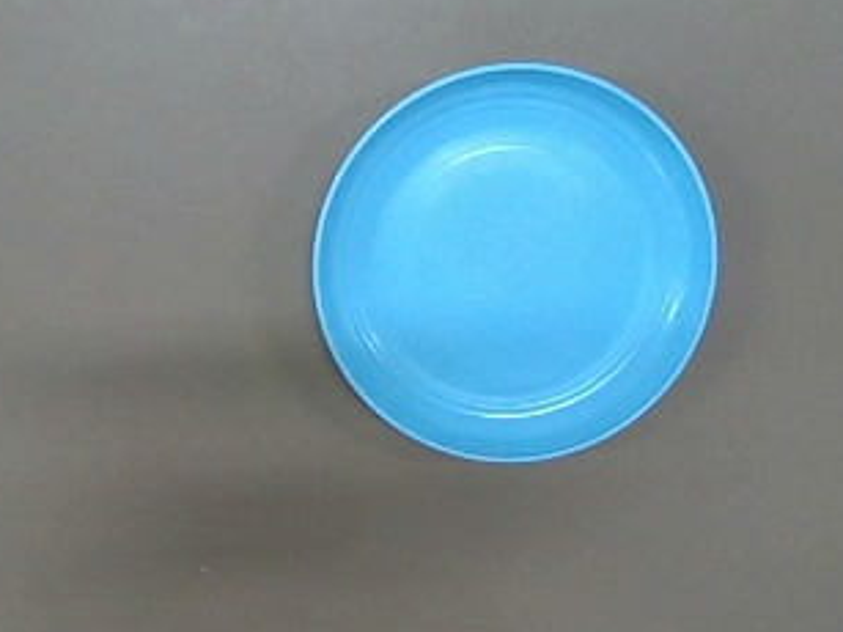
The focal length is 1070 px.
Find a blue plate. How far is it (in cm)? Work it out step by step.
Pixel: (514, 267)
Edge pixels: (314, 262), (715, 262)
Size in pixels = 715 - 314 = 401 px
Actual size ≈ 19.5 cm
Depth = focal length · actual size / size in pixels = 1070 · 19.5 / 401 = 52.0 cm
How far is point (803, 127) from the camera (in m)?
0.53
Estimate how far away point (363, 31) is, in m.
0.52
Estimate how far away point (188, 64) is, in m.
0.53
